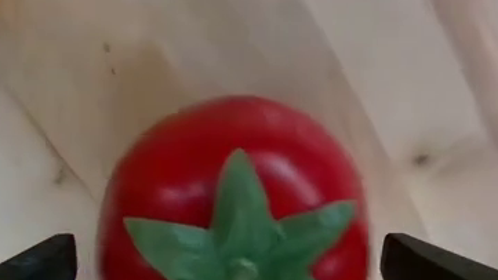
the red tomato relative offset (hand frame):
left 2 cm, then up 2 cm, then back 1 cm
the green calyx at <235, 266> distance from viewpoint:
9 cm
